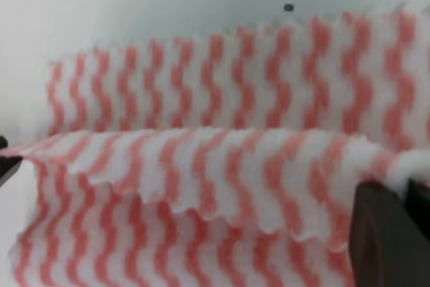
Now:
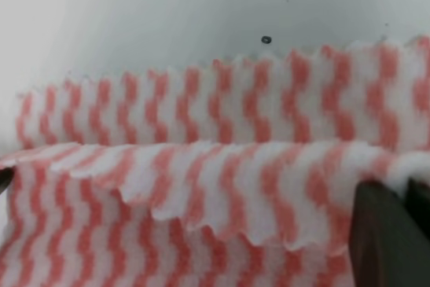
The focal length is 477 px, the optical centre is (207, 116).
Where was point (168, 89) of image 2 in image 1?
[193, 55]
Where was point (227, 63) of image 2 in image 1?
[250, 29]
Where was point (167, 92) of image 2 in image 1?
[192, 58]
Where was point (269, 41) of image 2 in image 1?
[291, 8]
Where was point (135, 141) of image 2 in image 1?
[162, 105]
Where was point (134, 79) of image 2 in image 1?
[160, 46]
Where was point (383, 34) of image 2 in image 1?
[401, 0]
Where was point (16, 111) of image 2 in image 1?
[46, 77]
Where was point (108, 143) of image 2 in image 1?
[136, 107]
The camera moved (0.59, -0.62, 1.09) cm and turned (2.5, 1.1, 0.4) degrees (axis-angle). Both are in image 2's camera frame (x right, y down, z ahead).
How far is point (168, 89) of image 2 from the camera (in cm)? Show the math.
Same point in image 1: (193, 55)
Lens distortion: small
Corrected for the turn = (193, 55) rotated by (-2.5, -1.1, -0.4) degrees = (184, 76)
Parallax in x = 184 - 168 = 16 px
Pixels from centre = 184 - 207 = -23 px
Depth = (focal length * move right - pixels from centre * move ahead) / parallax = (477 * 0.59 - (-23) * 1.09) / 16 = (281.43 - (-25.07)) / 16 = 306.5 / 16 = 19.2 cm
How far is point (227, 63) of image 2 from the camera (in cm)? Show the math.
Same point in image 1: (250, 29)
Lens distortion: small
Corrected for the turn = (250, 29) rotated by (-2.5, -1.1, -0.4) degrees = (240, 50)
Parallax in x = 240 - 227 = 13 px
Pixels from centre = 240 - 207 = 33 px
Depth = (focal length * move right - pixels from centre * move ahead) / parallax = (477 * 0.59 - 33 * 1.09) / 13 = (281.43 - 35.97) / 13 = 245.46 / 13 = 18.9 cm
